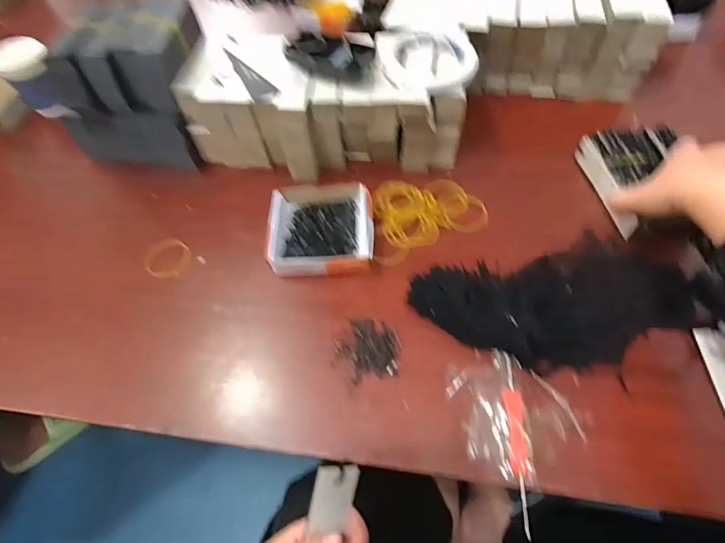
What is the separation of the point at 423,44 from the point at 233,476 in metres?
1.039

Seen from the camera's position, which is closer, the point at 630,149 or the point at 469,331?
the point at 469,331

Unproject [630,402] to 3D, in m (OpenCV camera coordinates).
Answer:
(0.235, 0.115, 0.370)

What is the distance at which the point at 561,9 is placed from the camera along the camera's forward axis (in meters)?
0.516

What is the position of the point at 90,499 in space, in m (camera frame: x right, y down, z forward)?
(-0.658, 0.551, 1.039)

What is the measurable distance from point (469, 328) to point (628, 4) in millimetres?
473

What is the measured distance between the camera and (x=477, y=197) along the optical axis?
1.674 ft

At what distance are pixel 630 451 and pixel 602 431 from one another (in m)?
0.024

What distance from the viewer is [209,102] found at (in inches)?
18.80

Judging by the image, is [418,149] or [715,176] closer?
[715,176]

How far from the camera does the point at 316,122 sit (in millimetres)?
485

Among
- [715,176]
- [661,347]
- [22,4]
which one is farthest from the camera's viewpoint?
[22,4]

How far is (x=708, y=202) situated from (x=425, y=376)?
0.893ft

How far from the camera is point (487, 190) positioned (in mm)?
518

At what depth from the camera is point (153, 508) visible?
3.451 ft

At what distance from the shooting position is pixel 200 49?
0.531 meters

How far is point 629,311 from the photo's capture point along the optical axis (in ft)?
1.325

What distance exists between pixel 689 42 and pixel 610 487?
69.7cm

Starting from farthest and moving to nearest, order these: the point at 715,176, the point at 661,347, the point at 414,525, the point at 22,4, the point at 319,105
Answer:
the point at 22,4 > the point at 414,525 > the point at 319,105 > the point at 661,347 > the point at 715,176

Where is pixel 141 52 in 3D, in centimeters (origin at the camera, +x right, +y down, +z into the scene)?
(-24.4, -24.3, 45.4)

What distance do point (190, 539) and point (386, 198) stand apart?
3.426 ft

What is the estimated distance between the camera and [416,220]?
489 millimetres

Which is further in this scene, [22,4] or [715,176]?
[22,4]
